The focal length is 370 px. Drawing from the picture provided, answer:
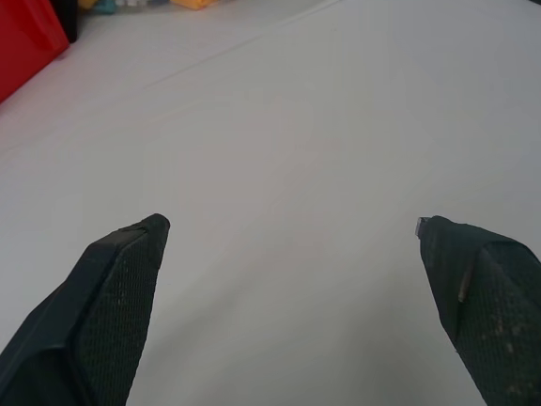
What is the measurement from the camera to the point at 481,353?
0.073 metres

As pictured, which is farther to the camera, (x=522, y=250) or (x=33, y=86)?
(x=33, y=86)

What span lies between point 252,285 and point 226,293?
0.035 feet

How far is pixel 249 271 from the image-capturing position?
14.5 centimetres

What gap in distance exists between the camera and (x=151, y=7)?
0.373 m

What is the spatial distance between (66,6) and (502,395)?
0.408 meters

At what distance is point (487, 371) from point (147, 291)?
0.073 meters

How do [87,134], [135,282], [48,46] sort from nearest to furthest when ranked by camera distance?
[135,282], [87,134], [48,46]

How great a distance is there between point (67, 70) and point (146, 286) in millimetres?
300

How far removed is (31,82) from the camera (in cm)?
30.4

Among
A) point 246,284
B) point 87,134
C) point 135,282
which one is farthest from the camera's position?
point 87,134

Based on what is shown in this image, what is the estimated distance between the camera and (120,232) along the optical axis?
84 mm

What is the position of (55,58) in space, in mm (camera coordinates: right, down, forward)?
(-194, -131, 326)

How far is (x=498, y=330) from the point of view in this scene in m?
0.068

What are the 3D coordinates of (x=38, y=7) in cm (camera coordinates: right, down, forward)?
(-19.0, -16.0, 29.3)

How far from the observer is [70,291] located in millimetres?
63

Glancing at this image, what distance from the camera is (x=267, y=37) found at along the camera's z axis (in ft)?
1.008

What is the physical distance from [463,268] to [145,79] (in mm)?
274

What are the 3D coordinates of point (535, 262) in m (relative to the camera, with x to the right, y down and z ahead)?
(0.049, 0.011, 0.069)

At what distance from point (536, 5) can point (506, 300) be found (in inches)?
13.61

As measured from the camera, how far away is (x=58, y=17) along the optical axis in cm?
32.9

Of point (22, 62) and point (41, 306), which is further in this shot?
point (22, 62)

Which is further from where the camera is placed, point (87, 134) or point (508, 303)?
point (87, 134)
